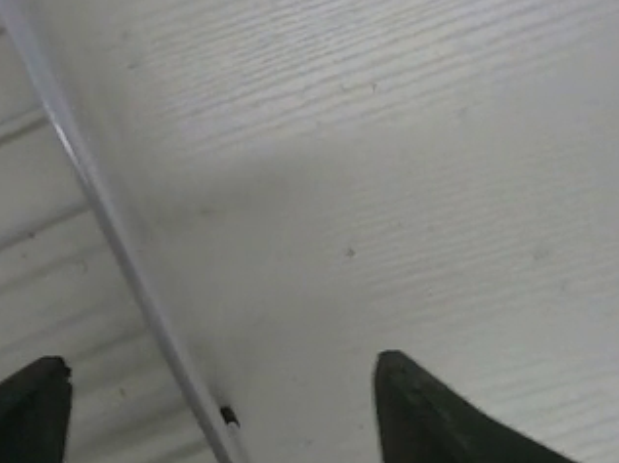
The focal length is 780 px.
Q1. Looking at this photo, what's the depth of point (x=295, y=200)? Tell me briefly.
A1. 9.4 inches from the camera.

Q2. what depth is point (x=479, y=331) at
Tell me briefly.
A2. It's 9.8 inches away.

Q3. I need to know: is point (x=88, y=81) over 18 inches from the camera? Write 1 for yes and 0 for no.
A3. 0

